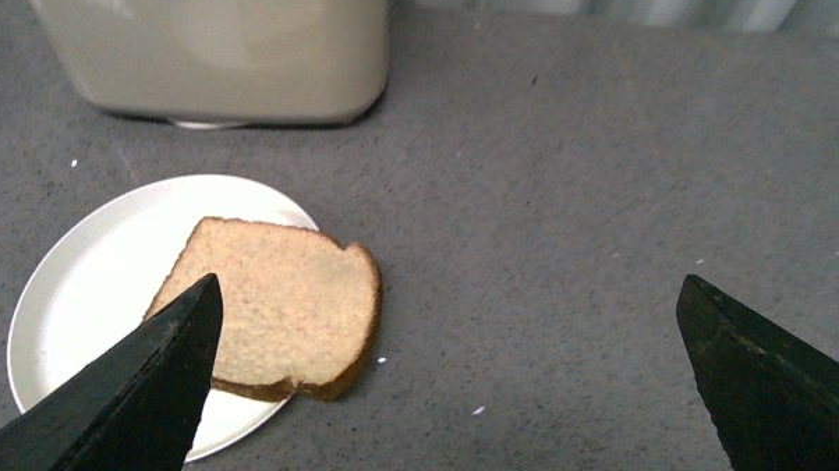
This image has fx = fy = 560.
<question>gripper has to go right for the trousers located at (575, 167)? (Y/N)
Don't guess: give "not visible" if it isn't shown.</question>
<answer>not visible</answer>
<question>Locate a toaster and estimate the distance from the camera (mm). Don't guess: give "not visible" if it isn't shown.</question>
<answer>(199, 20), 360 millimeters</answer>
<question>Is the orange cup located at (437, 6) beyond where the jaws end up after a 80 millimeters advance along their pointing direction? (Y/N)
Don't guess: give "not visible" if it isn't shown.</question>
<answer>not visible</answer>
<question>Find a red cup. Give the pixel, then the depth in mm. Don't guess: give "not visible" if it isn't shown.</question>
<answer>not visible</answer>
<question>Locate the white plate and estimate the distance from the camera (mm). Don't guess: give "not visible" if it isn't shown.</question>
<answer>(88, 286), 348 millimeters</answer>
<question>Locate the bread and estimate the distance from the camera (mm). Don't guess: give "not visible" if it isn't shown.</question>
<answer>(275, 305), 318 millimeters</answer>
